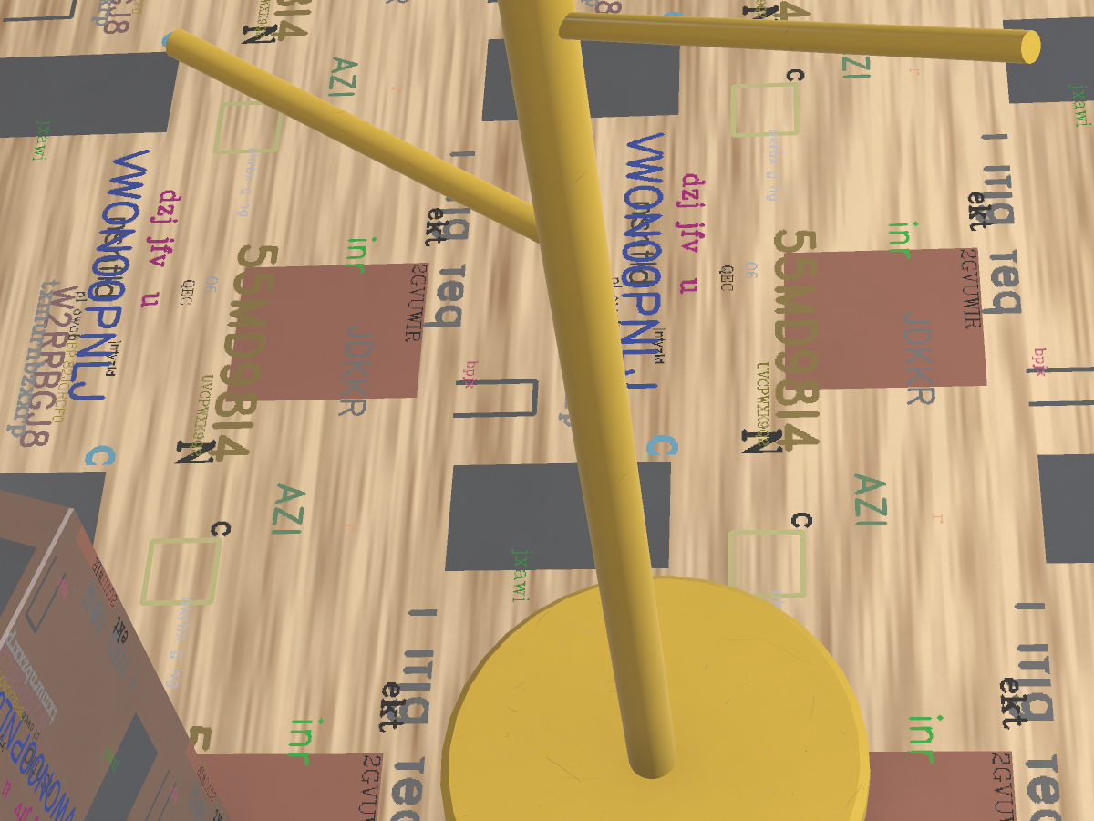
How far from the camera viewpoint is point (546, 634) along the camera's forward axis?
2.566 feet

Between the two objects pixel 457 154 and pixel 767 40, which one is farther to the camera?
pixel 457 154

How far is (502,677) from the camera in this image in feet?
2.543

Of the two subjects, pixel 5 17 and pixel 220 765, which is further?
pixel 5 17

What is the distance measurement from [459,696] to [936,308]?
0.738 ft

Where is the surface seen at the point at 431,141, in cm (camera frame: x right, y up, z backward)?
(-4.4, 10.3, -92.5)

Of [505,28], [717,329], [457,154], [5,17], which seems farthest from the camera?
[5,17]

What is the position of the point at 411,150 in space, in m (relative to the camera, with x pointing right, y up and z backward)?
(-0.031, 0.060, -0.556)

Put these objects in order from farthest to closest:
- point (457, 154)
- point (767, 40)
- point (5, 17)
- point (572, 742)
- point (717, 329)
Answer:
point (5, 17), point (457, 154), point (717, 329), point (572, 742), point (767, 40)

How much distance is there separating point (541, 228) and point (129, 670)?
20.3 centimetres

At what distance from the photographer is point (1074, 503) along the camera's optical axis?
31.71 inches

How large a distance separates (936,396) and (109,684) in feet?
1.067

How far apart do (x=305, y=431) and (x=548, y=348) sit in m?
0.091

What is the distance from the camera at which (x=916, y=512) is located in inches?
31.88

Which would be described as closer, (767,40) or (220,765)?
(767,40)

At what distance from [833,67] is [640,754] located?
0.314m

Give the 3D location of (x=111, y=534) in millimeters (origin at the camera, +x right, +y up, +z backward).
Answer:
(-152, -43, -839)

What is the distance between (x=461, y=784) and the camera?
755mm

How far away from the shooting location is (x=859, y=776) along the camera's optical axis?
2.436 ft

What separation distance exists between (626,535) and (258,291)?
302mm

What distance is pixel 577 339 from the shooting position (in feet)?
1.833

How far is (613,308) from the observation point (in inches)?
21.92

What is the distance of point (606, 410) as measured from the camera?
58.3 cm
